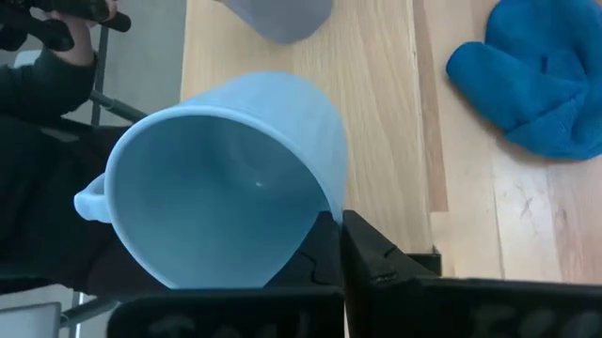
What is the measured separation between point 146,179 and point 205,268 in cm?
4.6

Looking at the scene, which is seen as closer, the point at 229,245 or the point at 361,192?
the point at 229,245

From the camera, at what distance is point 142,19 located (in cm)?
158.5

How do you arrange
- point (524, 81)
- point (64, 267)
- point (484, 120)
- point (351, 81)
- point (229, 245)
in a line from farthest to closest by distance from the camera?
point (64, 267) > point (484, 120) > point (524, 81) > point (351, 81) > point (229, 245)

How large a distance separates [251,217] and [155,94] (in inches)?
59.88

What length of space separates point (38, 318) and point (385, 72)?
2.547ft

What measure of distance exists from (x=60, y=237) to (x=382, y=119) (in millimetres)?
730

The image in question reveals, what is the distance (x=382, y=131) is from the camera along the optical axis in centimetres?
20.2

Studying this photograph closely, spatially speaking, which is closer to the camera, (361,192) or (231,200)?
(231,200)

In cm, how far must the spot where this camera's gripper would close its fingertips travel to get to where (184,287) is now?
6.5

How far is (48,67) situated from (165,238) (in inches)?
25.34

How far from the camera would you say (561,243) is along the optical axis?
0.28 meters

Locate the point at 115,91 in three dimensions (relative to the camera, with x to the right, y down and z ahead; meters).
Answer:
(-0.969, -0.410, 1.568)

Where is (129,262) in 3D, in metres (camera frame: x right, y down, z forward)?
(-0.397, 0.212, 0.696)

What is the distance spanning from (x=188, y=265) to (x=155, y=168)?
4.3 cm

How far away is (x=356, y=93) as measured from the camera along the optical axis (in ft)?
0.70

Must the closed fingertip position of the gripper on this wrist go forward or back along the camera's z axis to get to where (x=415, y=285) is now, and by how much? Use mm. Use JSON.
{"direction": "back", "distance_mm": 65}

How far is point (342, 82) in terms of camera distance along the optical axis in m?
0.22

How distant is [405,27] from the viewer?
0.21 meters

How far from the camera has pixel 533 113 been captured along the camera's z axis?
10.36 inches

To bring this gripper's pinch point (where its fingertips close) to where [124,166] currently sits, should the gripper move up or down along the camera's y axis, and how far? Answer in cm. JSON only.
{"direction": "up", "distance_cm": 2.0}

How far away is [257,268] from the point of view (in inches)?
5.52

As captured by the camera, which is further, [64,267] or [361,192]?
[64,267]

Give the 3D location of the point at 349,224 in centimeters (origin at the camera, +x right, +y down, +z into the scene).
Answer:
(1.4, 1.6, 9.1)

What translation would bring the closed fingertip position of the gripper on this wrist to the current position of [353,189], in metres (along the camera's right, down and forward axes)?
(0.024, -0.006, 0.094)

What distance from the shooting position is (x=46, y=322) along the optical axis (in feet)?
1.94

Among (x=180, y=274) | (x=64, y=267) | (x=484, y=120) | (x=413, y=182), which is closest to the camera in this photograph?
(x=180, y=274)
